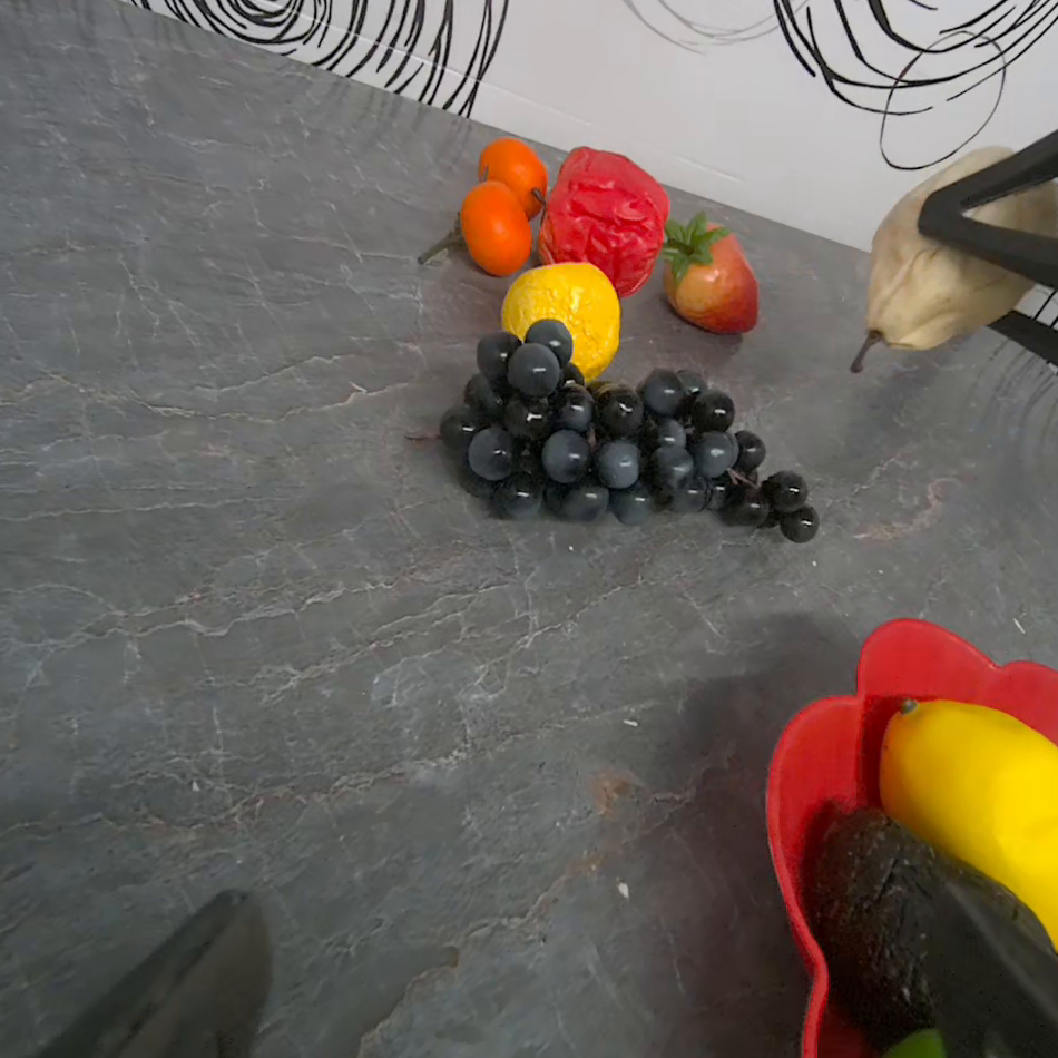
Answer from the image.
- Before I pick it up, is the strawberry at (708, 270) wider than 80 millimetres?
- No
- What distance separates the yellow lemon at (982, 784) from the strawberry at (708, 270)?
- Best guess: 294 millimetres.
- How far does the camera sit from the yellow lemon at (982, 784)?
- It's 238 millimetres away.
